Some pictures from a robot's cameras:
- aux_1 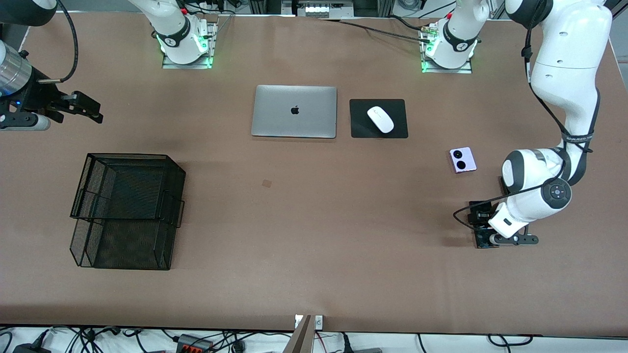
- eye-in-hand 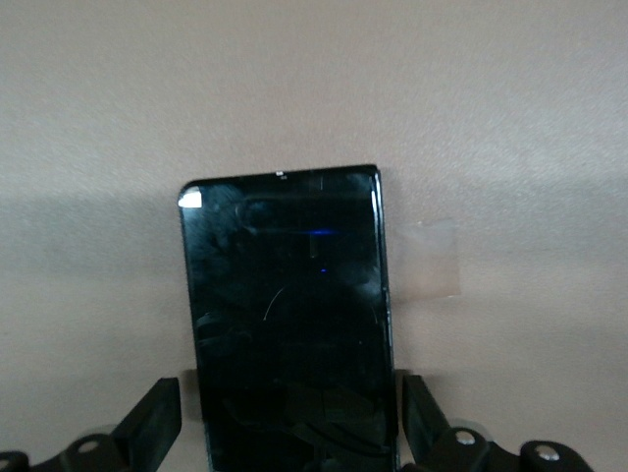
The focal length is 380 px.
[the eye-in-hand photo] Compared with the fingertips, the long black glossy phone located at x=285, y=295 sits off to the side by 0.1cm left.
